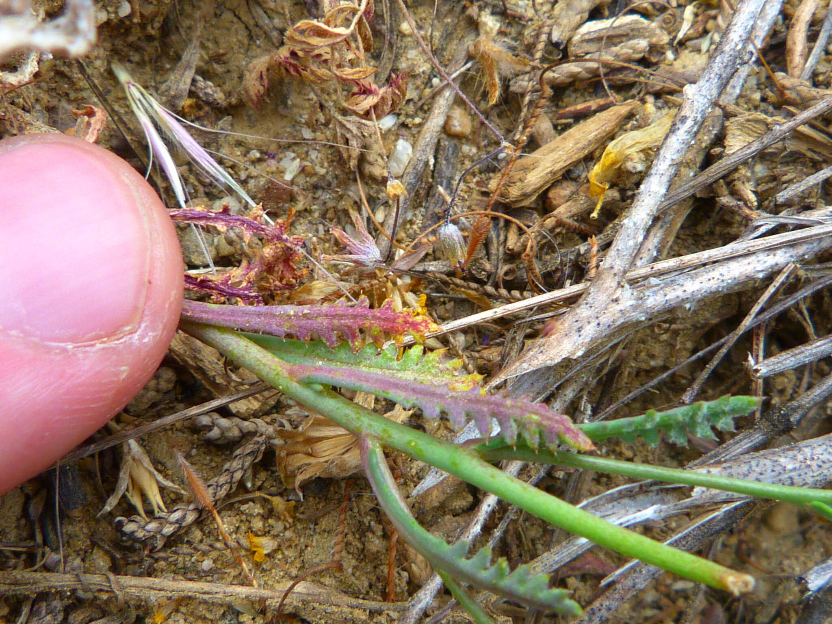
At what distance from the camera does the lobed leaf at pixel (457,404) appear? 37mm
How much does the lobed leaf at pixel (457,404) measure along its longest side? 19mm
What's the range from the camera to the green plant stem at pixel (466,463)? 37mm
